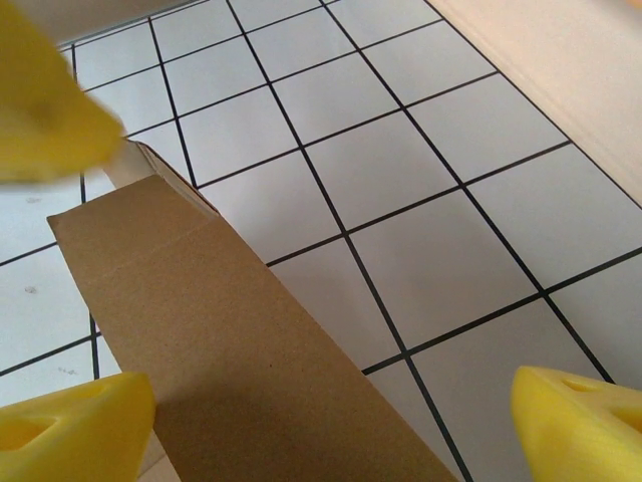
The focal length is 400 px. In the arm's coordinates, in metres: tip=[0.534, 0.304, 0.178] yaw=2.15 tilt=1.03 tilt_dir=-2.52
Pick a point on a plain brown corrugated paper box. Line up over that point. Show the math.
Plain brown corrugated paper box: pixel (262, 401)
Spot straight below the gripper: (330, 395)
Gap right in the picture ≈ -0.016 m
Gap up in the picture ≈ -0.001 m
Picture right, in the arm's axes = (cos(yaw), sin(yaw)) = (cos(2.15), sin(2.15)) = (-0.547, 0.837)
Picture up, in the arm's axes = (-sin(yaw), cos(yaw)) = (-0.837, -0.547)
Move = gap right × picture right + gap up × picture up = -0.016 × (-0.547, 0.837) + (-0.001) × (-0.837, -0.547) = (0.010, -0.013) m
New position = tip + move = (0.534, 0.304) + (0.010, -0.013) = (0.544, 0.291) m
Distance to move = √(0.010² + (-0.013)²) = 0.016 m
Lined up already (within 0.02 m)? 0.016 < 0.02, so yes
